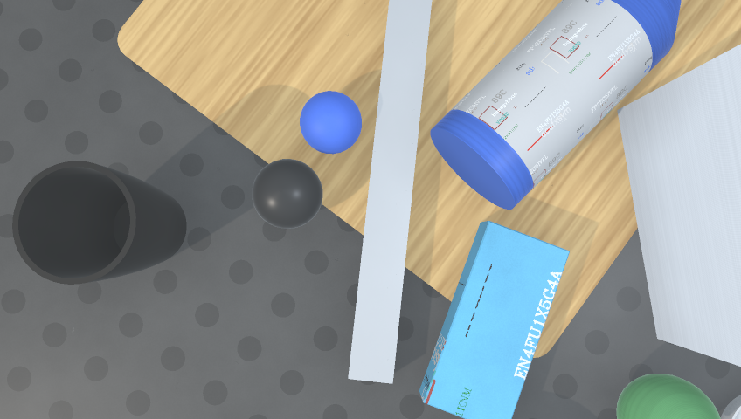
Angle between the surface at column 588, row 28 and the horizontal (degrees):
18
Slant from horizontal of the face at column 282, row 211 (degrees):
35
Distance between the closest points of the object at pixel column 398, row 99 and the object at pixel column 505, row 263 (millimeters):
20
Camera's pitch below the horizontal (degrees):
86
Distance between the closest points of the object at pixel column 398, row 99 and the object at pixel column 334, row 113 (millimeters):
9
